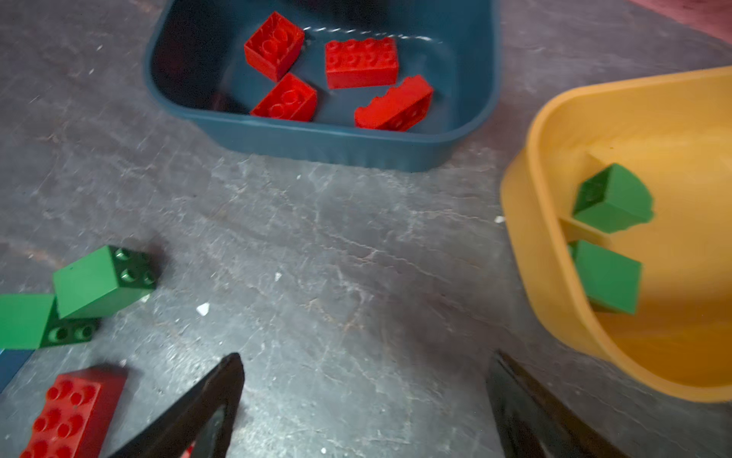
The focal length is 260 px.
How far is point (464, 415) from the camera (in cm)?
17.2
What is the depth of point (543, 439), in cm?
6.7
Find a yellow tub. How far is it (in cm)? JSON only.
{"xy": [555, 278], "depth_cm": 14.5}
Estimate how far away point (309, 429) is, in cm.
17.3
